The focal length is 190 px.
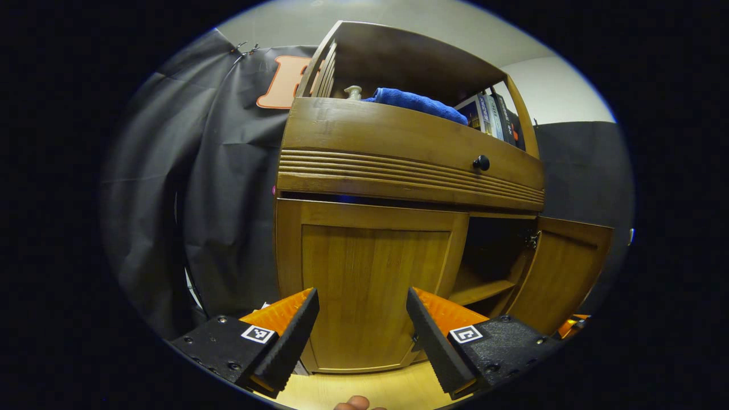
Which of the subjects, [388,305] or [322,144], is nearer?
[322,144]

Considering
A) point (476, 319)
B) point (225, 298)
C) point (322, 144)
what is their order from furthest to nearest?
point (225, 298)
point (322, 144)
point (476, 319)

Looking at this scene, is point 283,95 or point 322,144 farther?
point 283,95

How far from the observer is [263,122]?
0.450m

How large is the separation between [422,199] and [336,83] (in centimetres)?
63.4

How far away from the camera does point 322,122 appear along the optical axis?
0.187m

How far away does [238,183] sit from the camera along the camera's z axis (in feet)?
1.404

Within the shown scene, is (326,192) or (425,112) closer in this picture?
(326,192)

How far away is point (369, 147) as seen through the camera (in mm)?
197

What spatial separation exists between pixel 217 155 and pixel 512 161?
2.373 ft

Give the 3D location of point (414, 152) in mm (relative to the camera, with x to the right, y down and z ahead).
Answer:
(61, -75, 207)

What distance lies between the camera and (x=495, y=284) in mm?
336

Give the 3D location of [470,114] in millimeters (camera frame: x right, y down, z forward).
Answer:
(324, -325, 419)

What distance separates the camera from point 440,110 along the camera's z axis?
0.764 ft

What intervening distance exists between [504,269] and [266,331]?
1.769ft

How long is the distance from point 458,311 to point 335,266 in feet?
0.504

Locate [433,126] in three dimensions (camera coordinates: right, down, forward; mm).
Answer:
(93, -125, 210)

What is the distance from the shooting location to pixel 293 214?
0.189 meters

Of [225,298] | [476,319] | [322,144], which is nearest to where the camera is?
[476,319]

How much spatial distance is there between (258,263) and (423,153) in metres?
0.563

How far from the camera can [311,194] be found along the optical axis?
19.5 centimetres

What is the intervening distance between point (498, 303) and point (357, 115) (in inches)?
24.82

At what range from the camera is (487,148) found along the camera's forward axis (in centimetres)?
22.8
